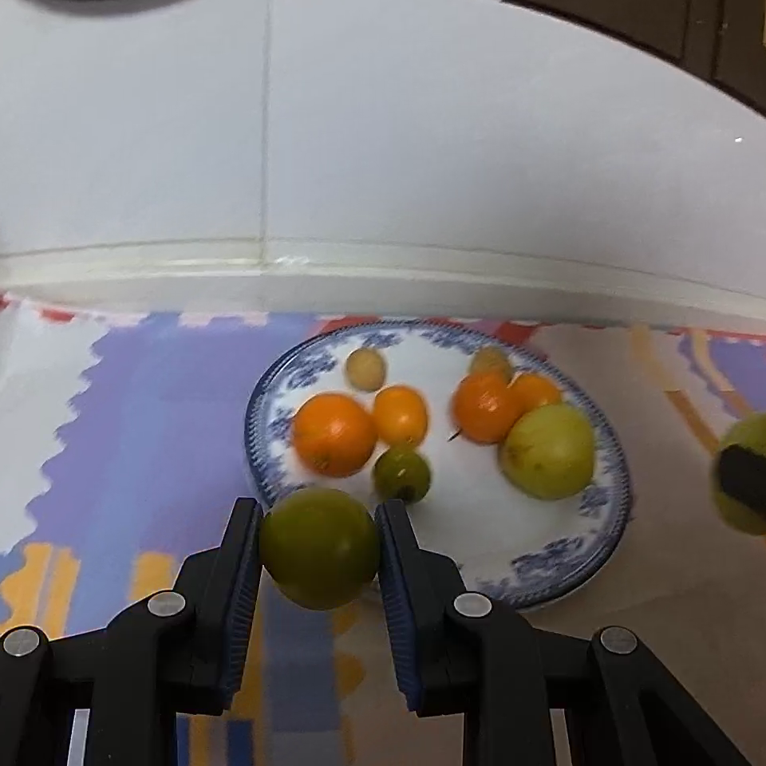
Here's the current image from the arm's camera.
Compared with the little dark green fruit @ (321,546), is the plate @ (521,550) on the right or the left in the picture?
Right.
I'm trying to figure out the layout here. Is the little dark green fruit @ (321,546) on the left or the right of the patterned cloth @ (55,457) in the photo?
Right.
Is the little dark green fruit @ (321,546) narrow enough for the robot's fingers, which open to 6 cm? (yes/no)
Yes.
To reach where the plate @ (521,550) sits, must the little dark green fruit @ (321,546) move closer to the camera or farther from the camera?
Farther.
If a person carried the patterned cloth @ (55,457) to the little dark green fruit @ (321,546), would they be moving it farther from the camera or closer to the camera?
Closer.
